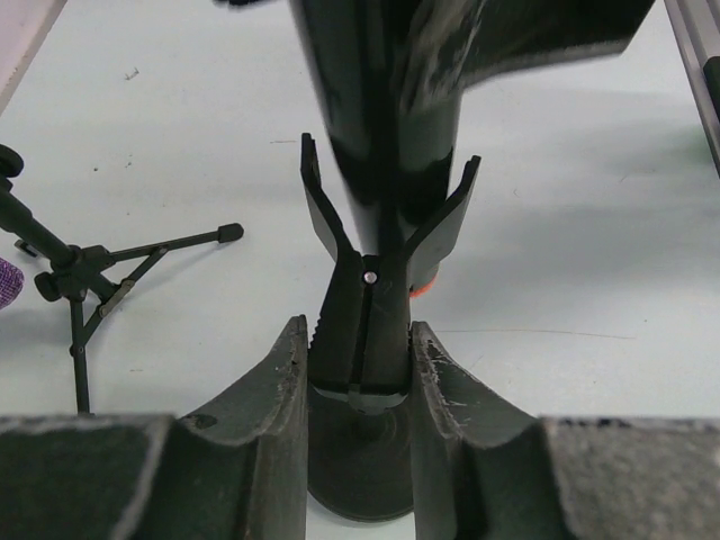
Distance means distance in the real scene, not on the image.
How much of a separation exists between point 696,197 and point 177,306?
0.44m

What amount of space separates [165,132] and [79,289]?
208mm

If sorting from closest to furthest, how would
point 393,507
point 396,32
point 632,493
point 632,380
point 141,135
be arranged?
1. point 632,493
2. point 396,32
3. point 393,507
4. point 632,380
5. point 141,135

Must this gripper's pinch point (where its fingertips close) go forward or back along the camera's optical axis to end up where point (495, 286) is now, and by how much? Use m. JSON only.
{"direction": "forward", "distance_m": 0.226}

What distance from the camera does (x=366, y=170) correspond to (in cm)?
12.0

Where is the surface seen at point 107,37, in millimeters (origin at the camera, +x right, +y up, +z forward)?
(-294, 271, 567)

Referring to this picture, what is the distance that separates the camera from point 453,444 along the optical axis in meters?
0.06

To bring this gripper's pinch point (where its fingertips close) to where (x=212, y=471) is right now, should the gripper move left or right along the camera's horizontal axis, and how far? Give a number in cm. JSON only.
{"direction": "left", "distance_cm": 1.6}

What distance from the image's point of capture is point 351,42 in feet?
0.28

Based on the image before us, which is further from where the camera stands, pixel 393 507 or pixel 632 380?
pixel 632 380

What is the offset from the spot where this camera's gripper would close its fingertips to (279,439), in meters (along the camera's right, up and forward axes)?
(-0.013, -0.004, -0.083)

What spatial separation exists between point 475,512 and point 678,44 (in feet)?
1.92

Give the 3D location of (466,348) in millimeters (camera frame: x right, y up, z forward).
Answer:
(78, -58, 355)

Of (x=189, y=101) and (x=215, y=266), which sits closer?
(x=215, y=266)

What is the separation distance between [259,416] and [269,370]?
0.083ft

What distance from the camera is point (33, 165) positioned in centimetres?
48.2

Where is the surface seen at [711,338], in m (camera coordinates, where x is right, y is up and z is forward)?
(0.254, -0.049, 0.340)

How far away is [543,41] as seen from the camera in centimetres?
10.5

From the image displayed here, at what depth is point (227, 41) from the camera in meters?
0.54

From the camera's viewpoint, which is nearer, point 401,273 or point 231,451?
point 231,451

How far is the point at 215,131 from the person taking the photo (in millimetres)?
480

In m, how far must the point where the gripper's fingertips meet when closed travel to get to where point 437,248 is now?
0.04

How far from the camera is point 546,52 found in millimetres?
106

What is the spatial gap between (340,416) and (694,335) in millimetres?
262

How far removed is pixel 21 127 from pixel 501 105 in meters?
0.49

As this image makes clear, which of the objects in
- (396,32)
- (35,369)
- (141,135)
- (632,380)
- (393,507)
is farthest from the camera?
(141,135)

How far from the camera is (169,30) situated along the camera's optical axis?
562 mm
